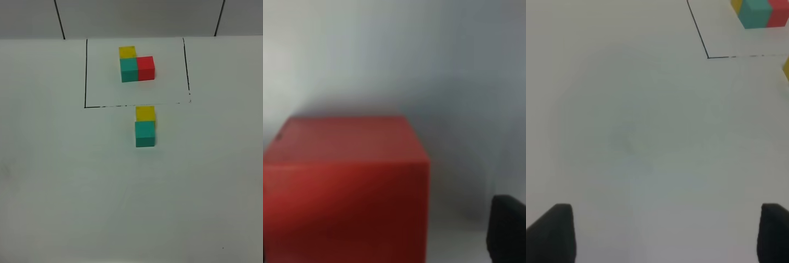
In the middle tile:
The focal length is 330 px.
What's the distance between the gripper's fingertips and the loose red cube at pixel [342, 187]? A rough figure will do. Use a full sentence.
Measured at the fingertips, my distance to the loose red cube at pixel [342, 187] is 39 millimeters.
